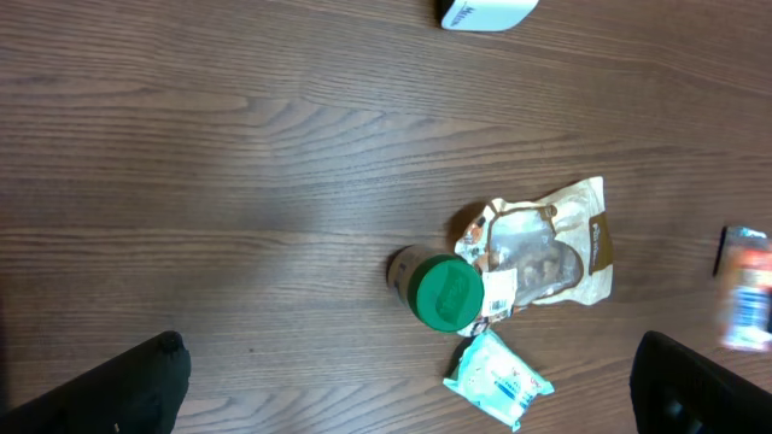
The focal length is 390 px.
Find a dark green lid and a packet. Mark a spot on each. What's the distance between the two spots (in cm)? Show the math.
Dark green lid: pixel (446, 293), depth: about 33.8 cm
Packet: pixel (495, 380), depth: about 43.5 cm
Gap in the image plane: about 13.5 cm
Depth gap = 43.5 - 33.8 = 9.7 cm
Total distance = sqrt(gap in the image plane^2 + depth gap^2) = sqrt(13.5^2 + 9.7^2) = 16.6 cm
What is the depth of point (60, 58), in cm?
31.3
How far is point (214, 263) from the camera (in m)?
0.359
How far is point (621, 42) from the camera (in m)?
0.476
